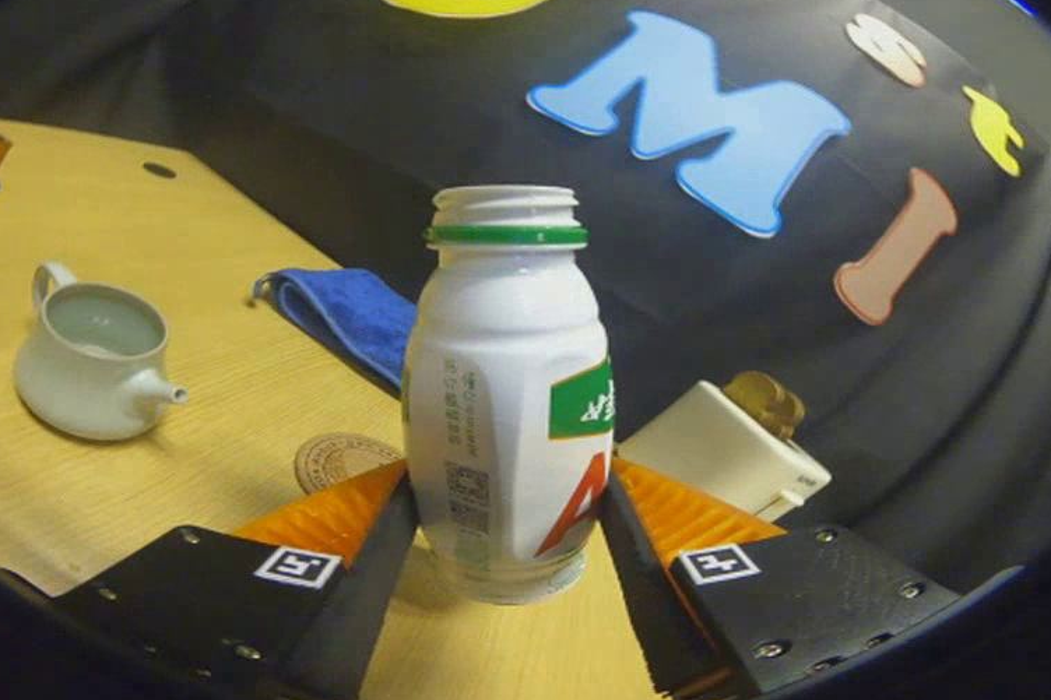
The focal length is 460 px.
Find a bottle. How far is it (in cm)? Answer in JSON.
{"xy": [505, 359], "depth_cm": 9.7}
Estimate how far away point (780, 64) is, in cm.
41.1
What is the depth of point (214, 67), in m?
0.518
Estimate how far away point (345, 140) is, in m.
0.564
